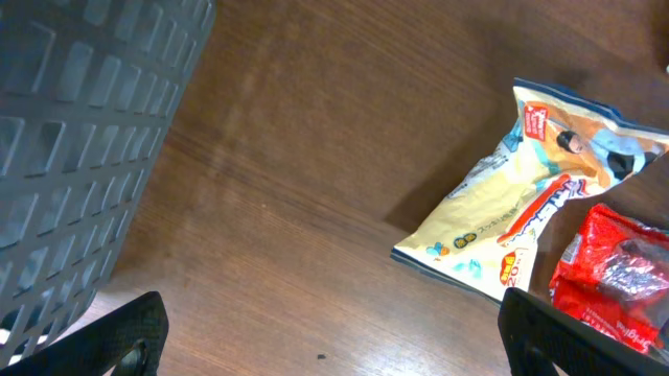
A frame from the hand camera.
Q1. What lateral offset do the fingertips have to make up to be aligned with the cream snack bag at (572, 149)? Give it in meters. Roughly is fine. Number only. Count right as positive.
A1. +0.17

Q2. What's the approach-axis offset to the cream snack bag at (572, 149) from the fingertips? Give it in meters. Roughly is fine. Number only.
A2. 0.15

